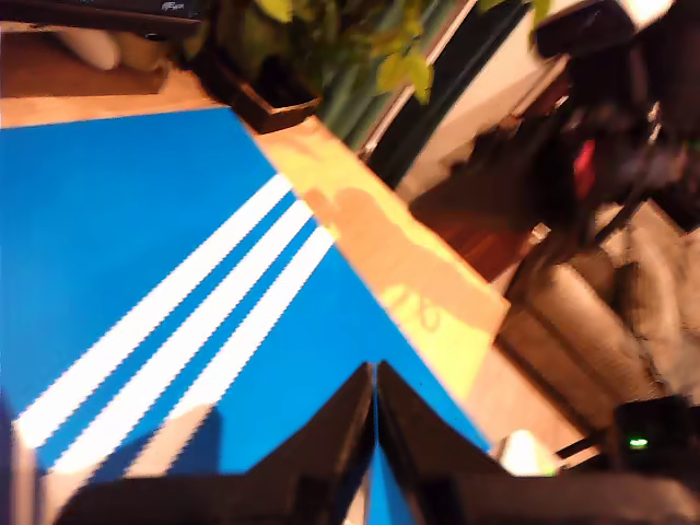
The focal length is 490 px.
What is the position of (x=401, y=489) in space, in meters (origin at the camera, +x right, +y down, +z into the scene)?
(0.007, 0.041, 0.093)

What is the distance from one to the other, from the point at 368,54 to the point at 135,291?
501mm

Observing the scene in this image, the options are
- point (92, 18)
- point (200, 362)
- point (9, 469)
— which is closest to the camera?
point (9, 469)

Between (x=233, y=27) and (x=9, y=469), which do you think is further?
(x=233, y=27)

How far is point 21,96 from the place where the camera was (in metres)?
0.44

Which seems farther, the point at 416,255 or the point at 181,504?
the point at 416,255

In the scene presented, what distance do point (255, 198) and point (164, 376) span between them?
6.40 inches

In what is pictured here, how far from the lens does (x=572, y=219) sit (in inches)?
10.83

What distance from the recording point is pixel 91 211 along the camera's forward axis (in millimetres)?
272

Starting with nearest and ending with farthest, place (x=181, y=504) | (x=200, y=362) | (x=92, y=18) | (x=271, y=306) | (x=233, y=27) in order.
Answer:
(x=181, y=504) < (x=200, y=362) < (x=271, y=306) < (x=92, y=18) < (x=233, y=27)

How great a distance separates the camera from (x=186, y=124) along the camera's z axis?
36.8 cm

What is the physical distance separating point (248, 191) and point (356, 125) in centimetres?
61.9

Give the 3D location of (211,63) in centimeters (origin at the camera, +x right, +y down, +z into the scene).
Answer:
(-18.4, -25.5, 60.6)

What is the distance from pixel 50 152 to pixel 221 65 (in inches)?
14.55

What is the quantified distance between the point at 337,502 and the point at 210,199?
28.6 centimetres

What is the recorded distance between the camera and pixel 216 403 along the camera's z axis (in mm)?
243

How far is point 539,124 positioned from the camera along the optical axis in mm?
274

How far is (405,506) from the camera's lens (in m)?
0.09

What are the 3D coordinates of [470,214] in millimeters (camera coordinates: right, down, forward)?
(60, -32, 273)

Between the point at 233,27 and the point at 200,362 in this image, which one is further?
the point at 233,27

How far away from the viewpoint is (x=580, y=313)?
4.728 ft

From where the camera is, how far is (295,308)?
316mm

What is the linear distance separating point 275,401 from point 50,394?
0.10 metres
